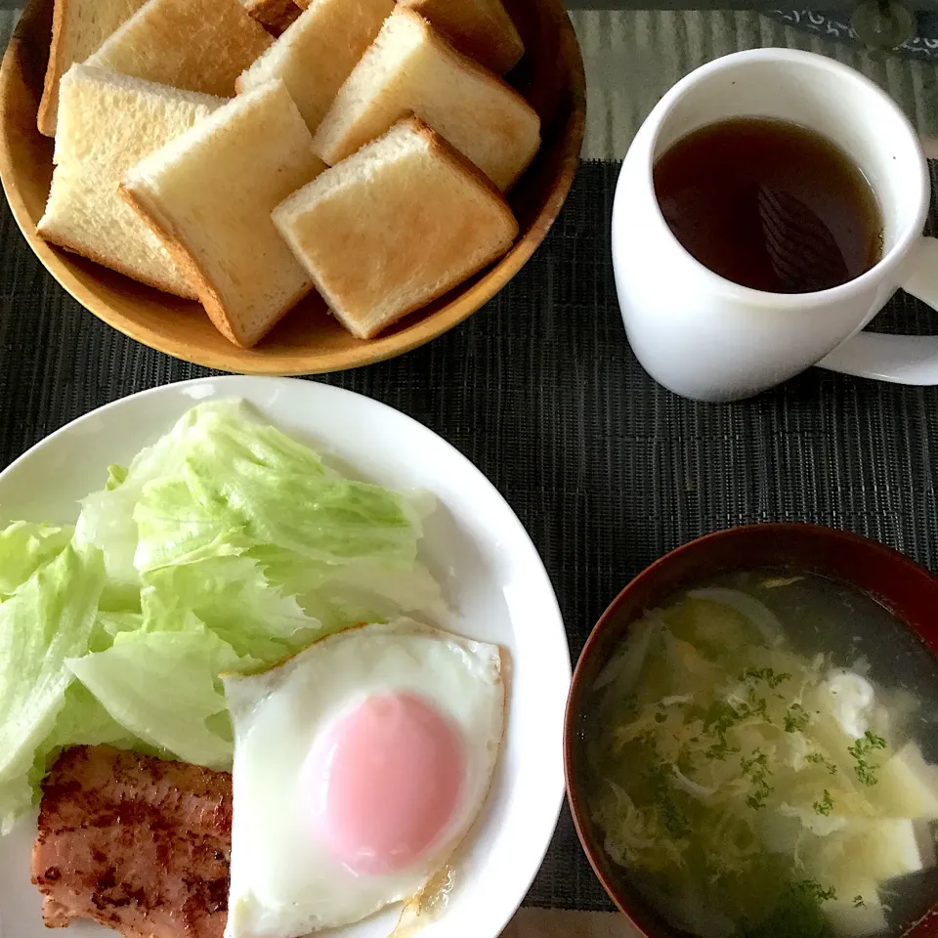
the toasted bread slice @ (232, 208) depth value (centimetres) = 40
the brown tea in mug @ (769, 205) → the egg yolk @ (386, 783) length (centimetres) = 18
real distance the toasted bread slice @ (232, 208) to the spot at (902, 189) (centimetres) = 17
the spot at (642, 85) camera depth (centimetres) = 46
distance camera to the brown tea in mug @ (769, 205) (centimetres) = 38
